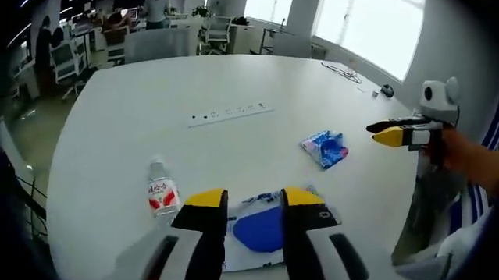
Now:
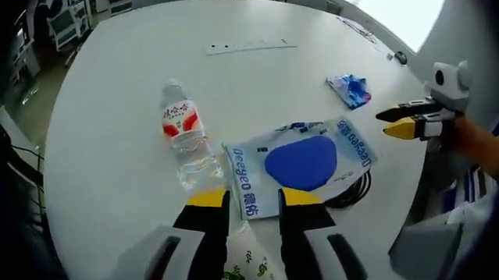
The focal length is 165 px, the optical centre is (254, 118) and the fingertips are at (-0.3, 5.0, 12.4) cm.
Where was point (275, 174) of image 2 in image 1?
[242, 239]
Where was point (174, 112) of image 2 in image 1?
[156, 189]
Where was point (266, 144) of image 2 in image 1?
[235, 214]
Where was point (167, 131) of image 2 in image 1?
[152, 204]
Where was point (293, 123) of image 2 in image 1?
[260, 194]
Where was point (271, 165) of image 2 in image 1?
[239, 232]
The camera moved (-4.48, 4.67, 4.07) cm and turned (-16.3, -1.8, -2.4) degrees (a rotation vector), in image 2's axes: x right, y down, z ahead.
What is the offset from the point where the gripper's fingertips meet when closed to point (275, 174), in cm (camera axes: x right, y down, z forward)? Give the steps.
In image 1: (242, 239)
Lens distortion: too large to triangulate
Depth by eye ≈ 20.3 cm
Right of the camera ≈ 2.7 cm
Down from the camera ≈ 7.3 cm
Offset = (right, down, depth) - fingertips = (2.7, 7.3, 20.3) - (-0.3, 5.0, 12.4) = (3.0, 2.3, 7.9) cm
Between the fingers? no
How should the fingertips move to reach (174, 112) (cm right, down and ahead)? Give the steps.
In image 1: (156, 189)
Lens distortion: too large to triangulate
Depth by eye ≈ 18.2 cm
Right of the camera ≈ -9.6 cm
Down from the camera ≈ -0.7 cm
Offset = (right, down, depth) - fingertips = (-9.6, -0.7, 18.2) - (-0.3, 5.0, 12.4) = (-9.3, -5.7, 5.8) cm
Between the fingers? no
